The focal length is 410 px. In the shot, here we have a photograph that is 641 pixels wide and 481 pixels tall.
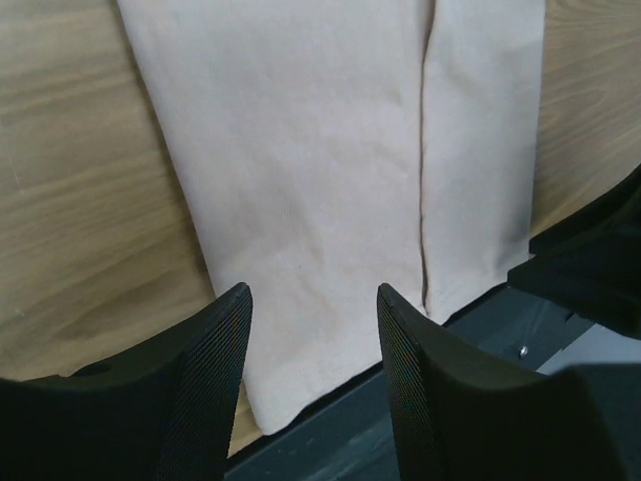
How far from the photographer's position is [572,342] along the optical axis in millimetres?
427

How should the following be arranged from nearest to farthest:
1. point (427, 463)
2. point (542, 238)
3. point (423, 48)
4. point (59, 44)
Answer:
1. point (427, 463)
2. point (59, 44)
3. point (423, 48)
4. point (542, 238)

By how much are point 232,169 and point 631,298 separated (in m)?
0.223

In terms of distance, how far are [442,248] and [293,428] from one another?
146 mm

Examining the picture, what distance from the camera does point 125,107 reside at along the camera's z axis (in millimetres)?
149

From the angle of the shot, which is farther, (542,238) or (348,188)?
(542,238)

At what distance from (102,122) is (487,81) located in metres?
0.209

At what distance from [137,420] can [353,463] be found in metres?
0.264

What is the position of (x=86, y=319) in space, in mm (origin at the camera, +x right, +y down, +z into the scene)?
(-93, 31, 164)

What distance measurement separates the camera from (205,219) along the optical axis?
0.178 metres

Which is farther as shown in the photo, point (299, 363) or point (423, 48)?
point (299, 363)

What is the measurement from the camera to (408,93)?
21.5 centimetres

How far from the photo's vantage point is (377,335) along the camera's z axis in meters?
0.260

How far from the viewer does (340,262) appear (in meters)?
0.225

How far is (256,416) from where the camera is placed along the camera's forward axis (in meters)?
0.227

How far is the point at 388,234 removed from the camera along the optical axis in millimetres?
238

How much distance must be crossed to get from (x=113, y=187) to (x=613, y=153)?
0.395 m

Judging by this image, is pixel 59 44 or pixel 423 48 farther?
pixel 423 48

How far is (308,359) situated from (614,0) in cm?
32.6

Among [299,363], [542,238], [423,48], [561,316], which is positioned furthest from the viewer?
[561,316]

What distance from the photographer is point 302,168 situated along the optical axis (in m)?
0.195

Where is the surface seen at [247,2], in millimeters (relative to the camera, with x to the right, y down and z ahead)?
(-28, -92, 160)

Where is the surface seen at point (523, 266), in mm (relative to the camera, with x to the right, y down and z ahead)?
(132, 17, 264)
